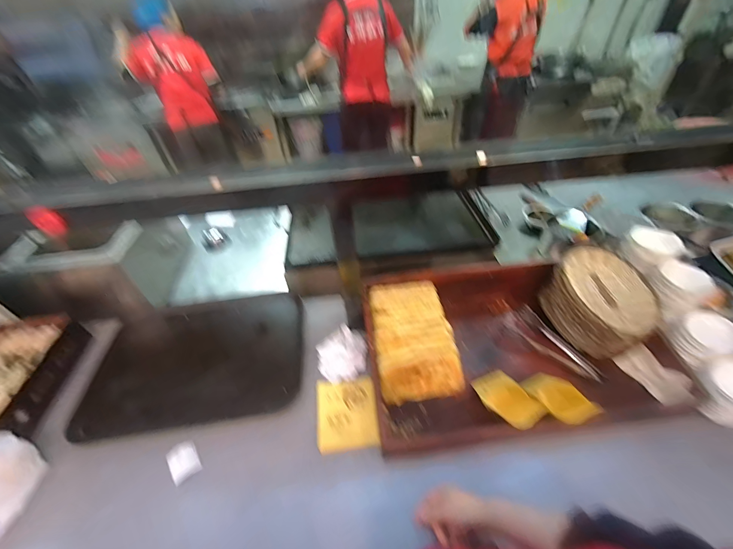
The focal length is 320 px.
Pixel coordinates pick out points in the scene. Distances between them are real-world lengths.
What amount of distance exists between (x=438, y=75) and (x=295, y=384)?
2.507 metres

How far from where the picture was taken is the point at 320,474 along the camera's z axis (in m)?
0.588

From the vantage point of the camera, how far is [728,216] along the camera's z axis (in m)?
0.887

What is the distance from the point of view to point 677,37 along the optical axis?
1747 mm

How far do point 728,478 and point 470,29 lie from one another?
215.3cm

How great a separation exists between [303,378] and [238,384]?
0.149 meters

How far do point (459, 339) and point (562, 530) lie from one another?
41.5 centimetres

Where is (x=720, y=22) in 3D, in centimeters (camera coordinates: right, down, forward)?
(174.2, -124.1, 155.3)

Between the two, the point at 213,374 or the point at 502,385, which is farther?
the point at 213,374

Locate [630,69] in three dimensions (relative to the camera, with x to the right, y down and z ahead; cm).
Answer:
(170.0, -132.1, 203.4)

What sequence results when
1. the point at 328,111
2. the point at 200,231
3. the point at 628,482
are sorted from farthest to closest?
the point at 328,111, the point at 200,231, the point at 628,482

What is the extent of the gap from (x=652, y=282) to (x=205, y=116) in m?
2.212

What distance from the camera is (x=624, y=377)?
658mm

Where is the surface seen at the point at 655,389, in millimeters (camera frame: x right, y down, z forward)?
(581, 231, 634)

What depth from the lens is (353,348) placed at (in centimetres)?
73.2

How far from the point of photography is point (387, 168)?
539 mm

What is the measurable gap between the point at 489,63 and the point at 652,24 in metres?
0.938

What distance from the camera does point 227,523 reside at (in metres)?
0.552

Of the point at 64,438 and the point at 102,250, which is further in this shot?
the point at 102,250

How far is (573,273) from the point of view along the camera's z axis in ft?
2.316

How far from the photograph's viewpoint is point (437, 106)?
2.189 metres

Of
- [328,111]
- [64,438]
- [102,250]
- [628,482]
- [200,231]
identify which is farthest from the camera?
[328,111]
